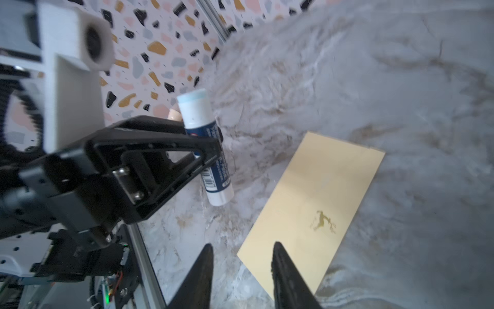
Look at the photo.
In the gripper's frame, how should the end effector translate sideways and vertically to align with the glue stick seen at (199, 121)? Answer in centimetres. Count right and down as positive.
-3.1, -4.9

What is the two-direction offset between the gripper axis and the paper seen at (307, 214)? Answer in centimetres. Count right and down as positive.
9.0, 8.8

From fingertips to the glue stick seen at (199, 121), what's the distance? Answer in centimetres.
8.6

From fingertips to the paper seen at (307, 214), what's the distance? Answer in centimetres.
16.9

